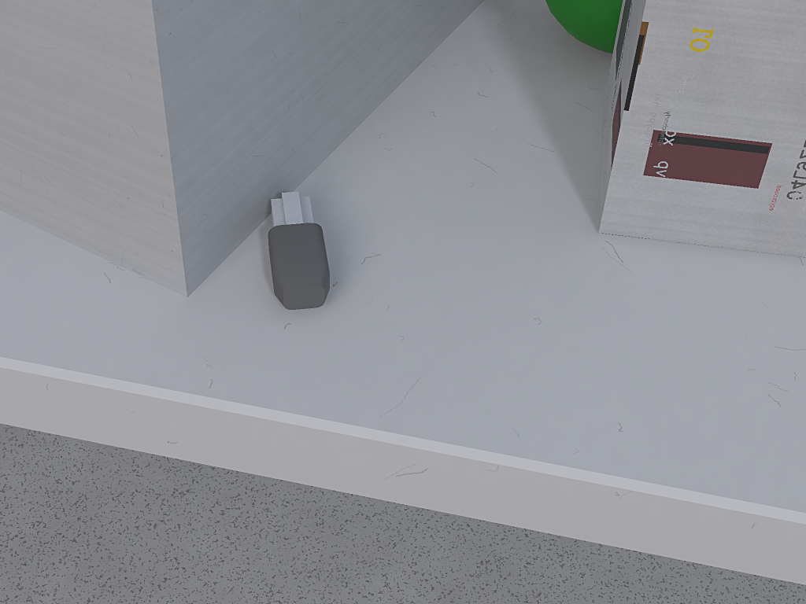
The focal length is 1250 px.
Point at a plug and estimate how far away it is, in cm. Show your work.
Position in the image: (297, 254)
Edge pixels: (269, 254), (324, 247)
Size in pixels = sqrt((324 - 269)^2 + (254 - 247)^2) = 55 px
Real size: about 1.6 cm
Depth = focal length * real size / size in pixels = 1250 * 1.6 / 55 = 36.4 cm
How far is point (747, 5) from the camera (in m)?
0.324
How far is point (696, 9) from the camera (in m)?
0.327
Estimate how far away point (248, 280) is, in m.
0.366
